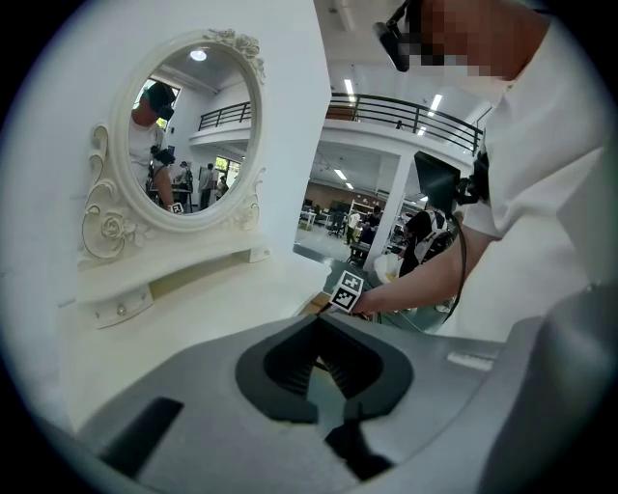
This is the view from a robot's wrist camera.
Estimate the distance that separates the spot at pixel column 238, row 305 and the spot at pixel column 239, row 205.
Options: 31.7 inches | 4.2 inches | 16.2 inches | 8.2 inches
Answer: 16.2 inches
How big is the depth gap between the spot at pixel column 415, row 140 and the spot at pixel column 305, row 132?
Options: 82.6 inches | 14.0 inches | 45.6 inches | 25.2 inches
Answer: 45.6 inches
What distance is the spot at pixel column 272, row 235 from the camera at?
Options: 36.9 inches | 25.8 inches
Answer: 36.9 inches
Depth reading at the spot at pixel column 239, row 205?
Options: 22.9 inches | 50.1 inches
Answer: 22.9 inches
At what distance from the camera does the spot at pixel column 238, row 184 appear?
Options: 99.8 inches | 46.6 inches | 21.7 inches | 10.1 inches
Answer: 21.7 inches
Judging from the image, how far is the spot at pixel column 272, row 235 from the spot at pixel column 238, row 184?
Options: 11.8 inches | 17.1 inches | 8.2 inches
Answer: 17.1 inches
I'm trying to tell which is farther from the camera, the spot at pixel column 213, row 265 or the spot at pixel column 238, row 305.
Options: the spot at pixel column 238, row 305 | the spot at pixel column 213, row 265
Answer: the spot at pixel column 213, row 265
